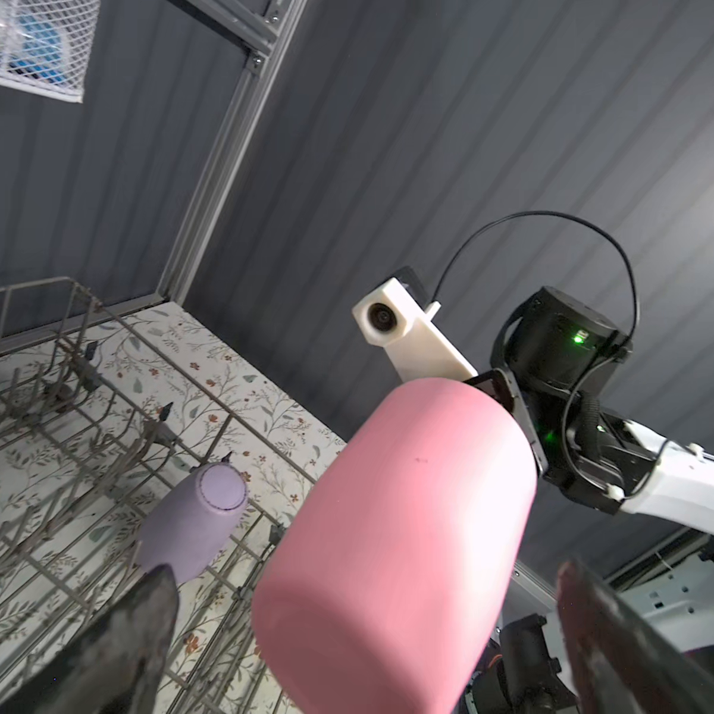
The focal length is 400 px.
How far apart sideways are the gripper tips and the lavender tumbler at x=185, y=529, and in what direction? 6.4 inches left
Teleop check — nudging the hand 10 inches forward, would it still be short of the lavender tumbler at x=185, y=529? Write 1 for yes and 0 for no. 0
